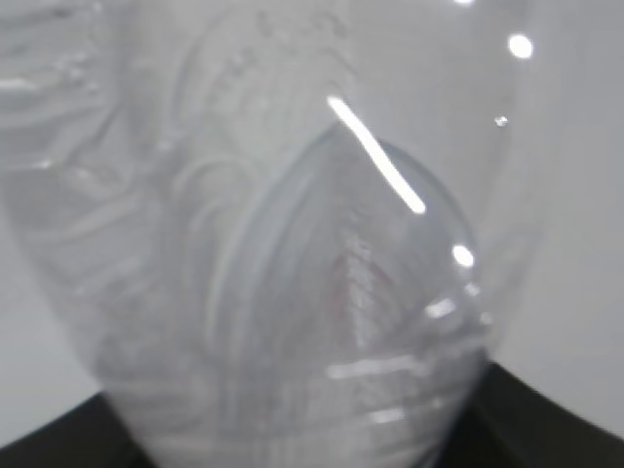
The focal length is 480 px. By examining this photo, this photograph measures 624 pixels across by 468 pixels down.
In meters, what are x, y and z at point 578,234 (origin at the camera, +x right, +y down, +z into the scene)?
(0.172, 0.012, 0.313)

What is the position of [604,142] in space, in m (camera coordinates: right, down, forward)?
(0.201, -0.051, 0.334)

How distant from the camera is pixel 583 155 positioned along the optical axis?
33.3 cm

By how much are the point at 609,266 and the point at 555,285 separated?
3.8 centimetres

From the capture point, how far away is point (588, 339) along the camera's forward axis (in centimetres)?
29.1

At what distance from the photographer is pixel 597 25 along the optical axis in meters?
0.37

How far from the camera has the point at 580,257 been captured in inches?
12.14

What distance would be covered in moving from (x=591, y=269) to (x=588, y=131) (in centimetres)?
10.1

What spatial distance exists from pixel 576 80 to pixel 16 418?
0.43m

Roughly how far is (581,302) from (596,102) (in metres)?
0.15

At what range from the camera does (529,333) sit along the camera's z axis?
0.29 m

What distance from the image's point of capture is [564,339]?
11.49 inches

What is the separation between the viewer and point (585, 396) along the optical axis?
28.0cm

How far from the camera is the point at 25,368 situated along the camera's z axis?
0.938ft

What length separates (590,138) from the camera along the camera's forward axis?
1.105ft

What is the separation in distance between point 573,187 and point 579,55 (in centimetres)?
11.1

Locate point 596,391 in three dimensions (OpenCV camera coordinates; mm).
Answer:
(165, 103, 281)
